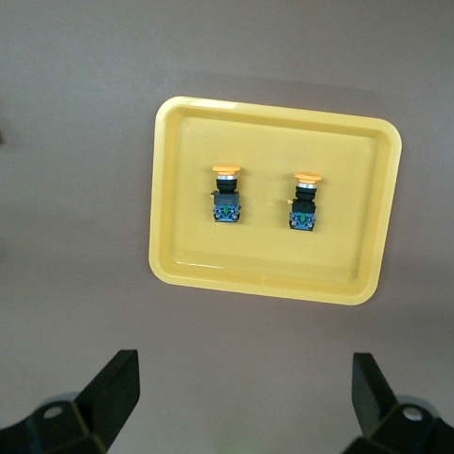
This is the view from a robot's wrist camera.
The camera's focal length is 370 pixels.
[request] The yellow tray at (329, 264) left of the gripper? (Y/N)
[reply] N.
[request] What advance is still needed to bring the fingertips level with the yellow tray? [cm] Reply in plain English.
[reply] Approx. 38.6 cm.
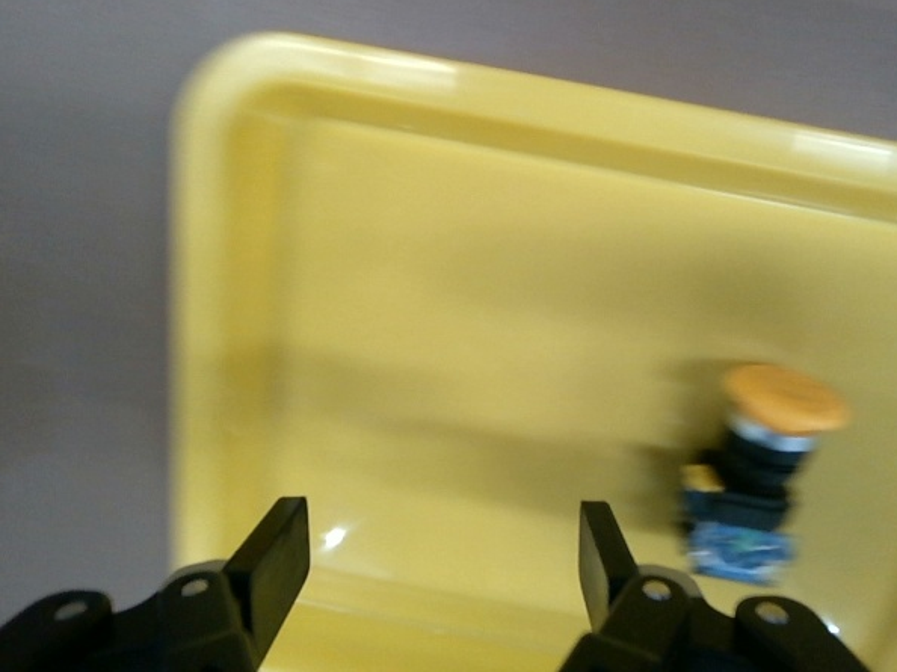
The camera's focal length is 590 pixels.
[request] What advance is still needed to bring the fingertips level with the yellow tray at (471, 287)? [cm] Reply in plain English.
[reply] Approx. 6.4 cm.
